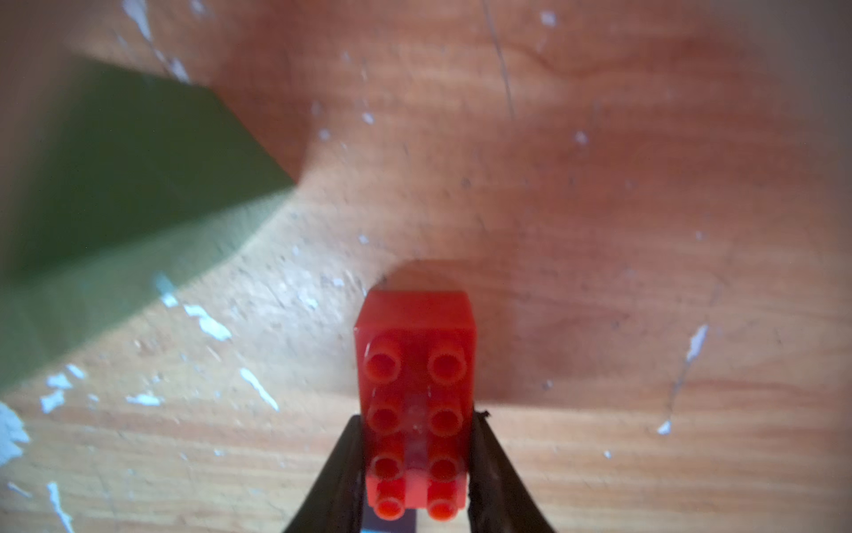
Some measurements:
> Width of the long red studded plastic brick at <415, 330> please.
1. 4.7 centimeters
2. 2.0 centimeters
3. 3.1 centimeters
3. 3.1 centimeters
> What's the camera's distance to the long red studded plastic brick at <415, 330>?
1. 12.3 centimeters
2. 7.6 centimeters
2. 7.6 centimeters
